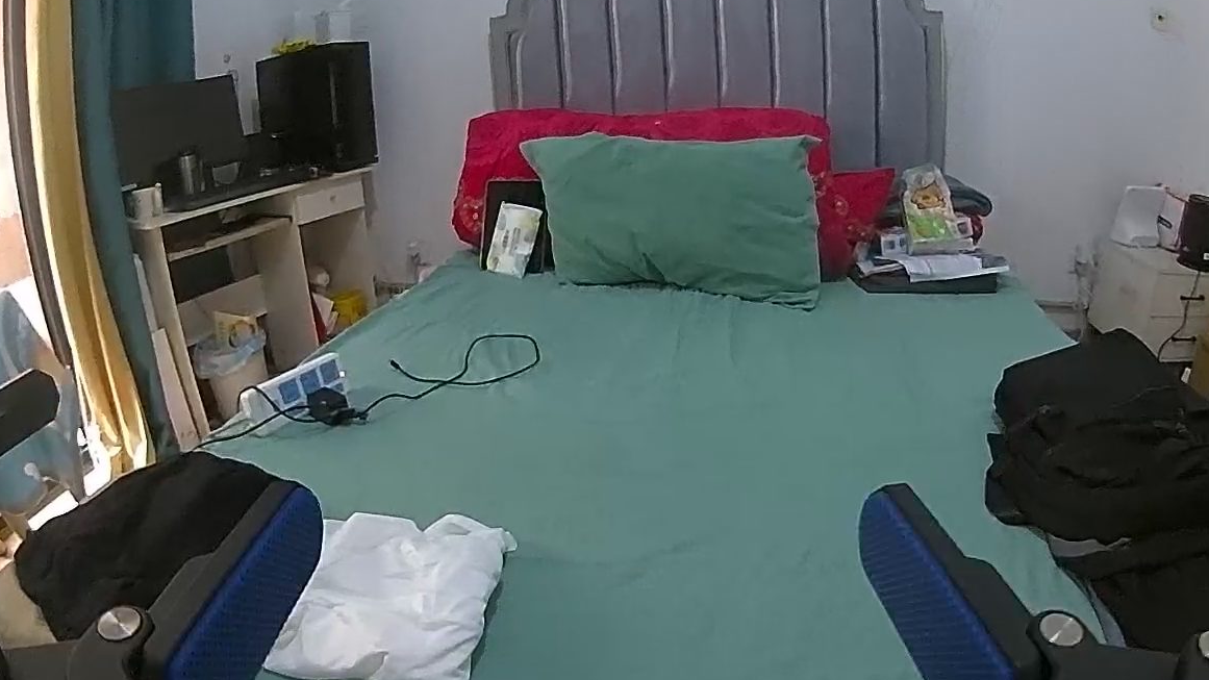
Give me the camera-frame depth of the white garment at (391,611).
49.6 cm
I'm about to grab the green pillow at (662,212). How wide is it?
31.5 cm
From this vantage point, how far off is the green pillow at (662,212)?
137.1 cm
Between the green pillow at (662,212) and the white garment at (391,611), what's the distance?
104.7 cm
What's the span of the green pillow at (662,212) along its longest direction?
60.9 cm
